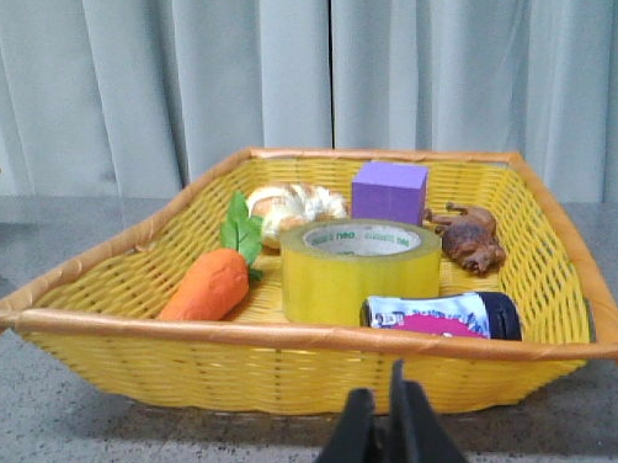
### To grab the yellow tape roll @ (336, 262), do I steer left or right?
Easy: left.

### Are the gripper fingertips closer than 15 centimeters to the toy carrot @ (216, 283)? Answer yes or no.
No

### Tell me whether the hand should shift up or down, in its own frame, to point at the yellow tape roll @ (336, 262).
To aim directly at the yellow tape roll @ (336, 262), the end effector must shift, in its own frame, down.

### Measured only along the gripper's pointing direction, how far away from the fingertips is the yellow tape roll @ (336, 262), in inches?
Estimated 9.6 inches.

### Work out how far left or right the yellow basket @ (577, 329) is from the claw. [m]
Looks like 0.093 meters to the right.

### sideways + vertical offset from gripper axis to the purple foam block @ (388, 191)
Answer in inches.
Go 0.2 inches to the right and 1.9 inches down.

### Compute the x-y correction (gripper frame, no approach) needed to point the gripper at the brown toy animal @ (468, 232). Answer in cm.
To center the brown toy animal @ (468, 232) on the tool axis, the gripper moves 6.9 centimeters to the right and 7.4 centimeters down.

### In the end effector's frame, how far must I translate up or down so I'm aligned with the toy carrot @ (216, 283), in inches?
The TCP, moving up or down in the gripper frame to center on the toy carrot @ (216, 283), needs to go 3.0 inches down.

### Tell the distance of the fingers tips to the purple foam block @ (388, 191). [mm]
I'd put it at 404 millimeters.

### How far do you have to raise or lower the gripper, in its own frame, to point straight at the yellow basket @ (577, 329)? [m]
The gripper's vertical error to the yellow basket @ (577, 329), expressed in its own frame, is 0.060 meters down.

